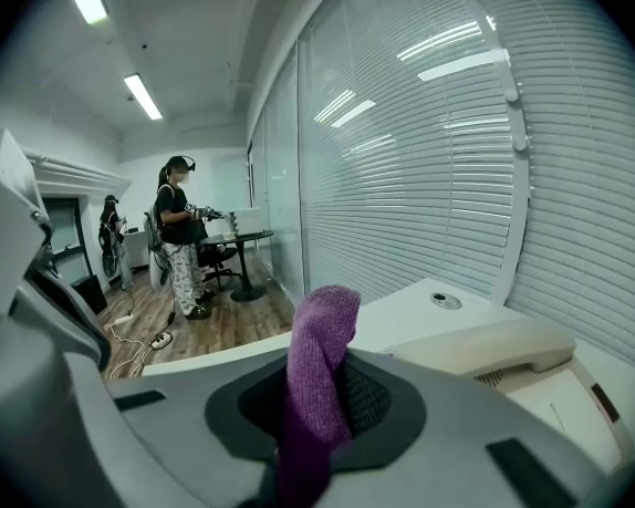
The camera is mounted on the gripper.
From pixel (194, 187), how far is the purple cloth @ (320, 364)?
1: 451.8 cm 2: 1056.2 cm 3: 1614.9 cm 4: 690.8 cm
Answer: 1
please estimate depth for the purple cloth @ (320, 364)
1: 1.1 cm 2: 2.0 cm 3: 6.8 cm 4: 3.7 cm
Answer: 3
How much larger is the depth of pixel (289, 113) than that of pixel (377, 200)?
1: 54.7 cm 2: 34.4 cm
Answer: 1
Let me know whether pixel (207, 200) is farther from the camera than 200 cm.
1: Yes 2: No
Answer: 1
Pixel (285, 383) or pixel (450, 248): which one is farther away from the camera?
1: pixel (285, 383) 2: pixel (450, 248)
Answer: 2
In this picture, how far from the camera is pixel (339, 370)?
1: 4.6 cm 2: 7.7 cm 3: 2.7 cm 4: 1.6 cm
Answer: 2
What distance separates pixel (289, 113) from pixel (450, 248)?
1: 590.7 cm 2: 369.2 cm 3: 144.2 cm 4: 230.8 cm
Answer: 3
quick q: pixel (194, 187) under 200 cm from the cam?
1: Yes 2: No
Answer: 2
